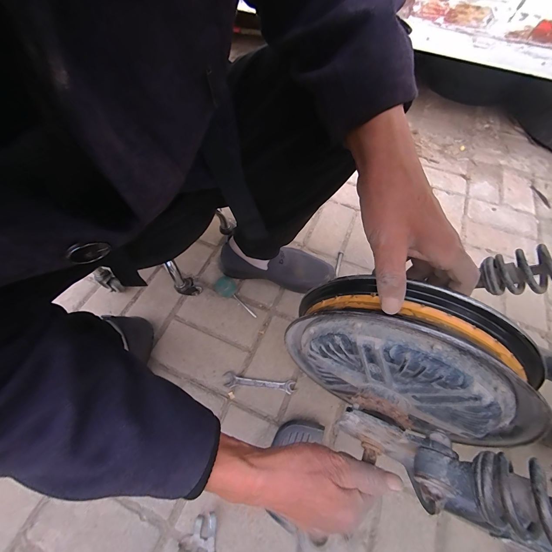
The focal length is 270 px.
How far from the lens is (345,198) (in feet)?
2.68

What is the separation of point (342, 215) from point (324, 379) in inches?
20.67

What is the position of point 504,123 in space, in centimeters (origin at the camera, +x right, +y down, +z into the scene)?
(92.0, -61.2, 106.9)

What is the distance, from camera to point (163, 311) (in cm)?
60.5

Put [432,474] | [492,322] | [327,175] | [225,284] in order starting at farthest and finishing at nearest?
[225,284] → [327,175] → [492,322] → [432,474]

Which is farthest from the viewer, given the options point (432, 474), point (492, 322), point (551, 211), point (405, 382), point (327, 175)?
point (551, 211)

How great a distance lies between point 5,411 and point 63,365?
0.04 metres

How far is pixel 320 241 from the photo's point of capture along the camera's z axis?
0.73 meters

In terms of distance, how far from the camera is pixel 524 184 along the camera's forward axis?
884mm

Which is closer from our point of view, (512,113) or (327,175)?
(327,175)

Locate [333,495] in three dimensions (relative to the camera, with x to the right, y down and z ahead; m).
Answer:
(0.049, 0.188, 0.228)

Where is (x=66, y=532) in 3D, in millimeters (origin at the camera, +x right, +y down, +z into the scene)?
(-322, 394, 409)

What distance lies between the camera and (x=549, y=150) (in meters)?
0.98

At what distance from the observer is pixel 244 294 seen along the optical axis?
2.064 feet

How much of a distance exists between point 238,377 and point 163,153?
18.01 inches

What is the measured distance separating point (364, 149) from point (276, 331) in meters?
0.45

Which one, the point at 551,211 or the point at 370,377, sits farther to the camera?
the point at 551,211

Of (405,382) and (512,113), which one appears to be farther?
(512,113)

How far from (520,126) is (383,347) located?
4.444 ft

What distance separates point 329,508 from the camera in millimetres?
228

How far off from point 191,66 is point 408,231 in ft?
0.58

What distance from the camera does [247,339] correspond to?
0.58 metres

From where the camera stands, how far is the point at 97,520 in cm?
41.6
